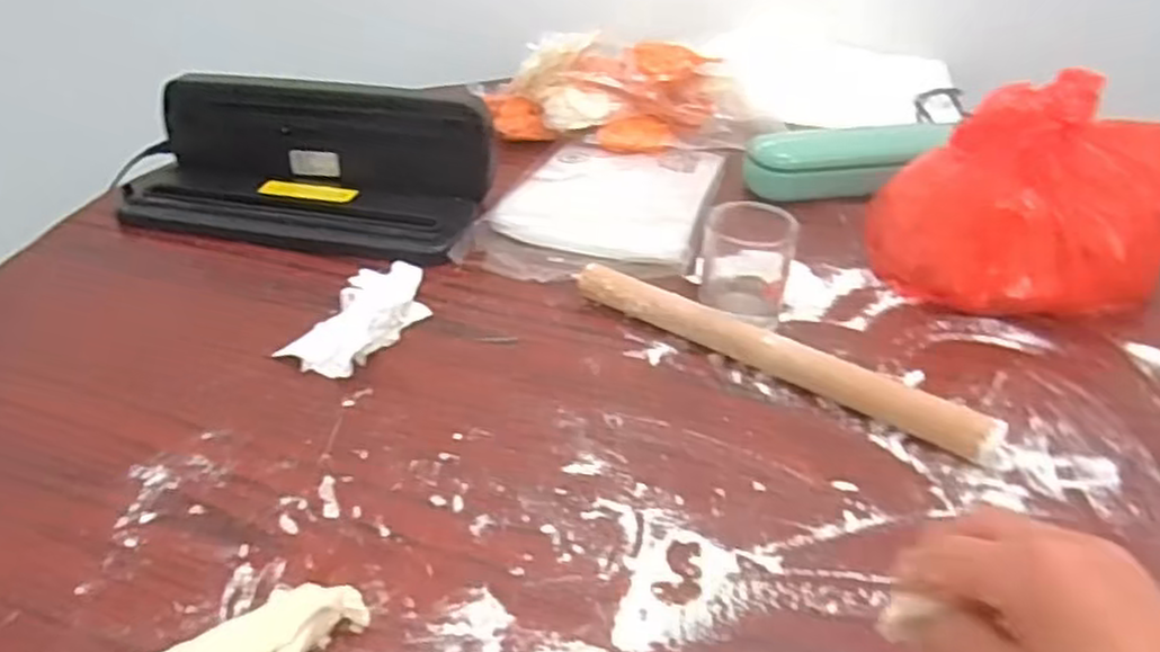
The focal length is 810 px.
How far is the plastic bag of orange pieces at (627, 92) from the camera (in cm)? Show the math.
Edges: (480, 96), (770, 121)
Actual span ≈ 32.4 cm
Span in the image = √((770 − 480)² + (121 − 96)²) = 291 px
Depth = focal length × actual span / span in the image = 810 × 32.4 / 291 = 90.2 cm
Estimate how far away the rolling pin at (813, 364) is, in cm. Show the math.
Edges: (575, 277), (1000, 445)
Actual span ≈ 31.2 cm
Span in the image = √((1000 − 575)² + (445 − 277)²) = 457 px
Depth = focal length × actual span / span in the image = 810 × 31.2 / 457 = 55.3 cm
